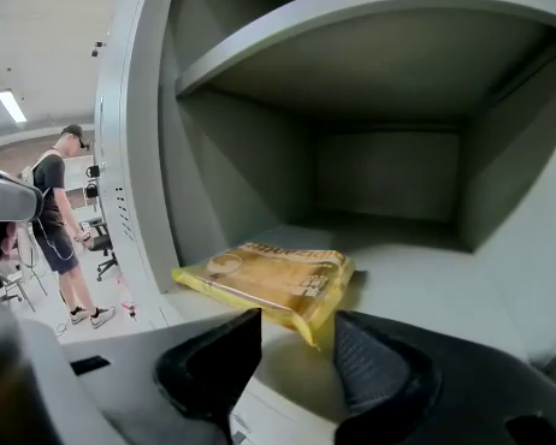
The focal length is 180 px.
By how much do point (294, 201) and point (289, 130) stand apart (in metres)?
0.140

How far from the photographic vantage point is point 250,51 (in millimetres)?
101

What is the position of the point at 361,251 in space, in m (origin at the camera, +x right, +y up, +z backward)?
(0.108, -0.039, -0.220)

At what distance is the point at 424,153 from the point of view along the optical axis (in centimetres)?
28.8

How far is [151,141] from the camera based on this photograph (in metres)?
0.128

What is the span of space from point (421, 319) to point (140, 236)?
0.777 ft

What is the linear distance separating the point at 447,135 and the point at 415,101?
159 mm

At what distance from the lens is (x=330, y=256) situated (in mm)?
157

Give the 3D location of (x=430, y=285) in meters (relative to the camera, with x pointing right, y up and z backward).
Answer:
(0.147, -0.064, -0.137)

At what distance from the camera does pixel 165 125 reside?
0.157 metres

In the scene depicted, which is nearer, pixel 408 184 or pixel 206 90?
pixel 206 90

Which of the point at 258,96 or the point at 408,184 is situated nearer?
the point at 258,96

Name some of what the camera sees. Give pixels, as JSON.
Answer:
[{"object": "shelf", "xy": [386, 12]}, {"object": "packet", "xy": [272, 276]}, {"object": "person", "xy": [54, 219]}]

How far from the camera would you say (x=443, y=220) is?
0.295m

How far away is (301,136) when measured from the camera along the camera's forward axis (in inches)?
14.04

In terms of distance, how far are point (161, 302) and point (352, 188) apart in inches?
16.16

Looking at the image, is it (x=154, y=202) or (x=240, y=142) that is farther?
(x=240, y=142)

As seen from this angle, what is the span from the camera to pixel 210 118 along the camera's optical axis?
194mm
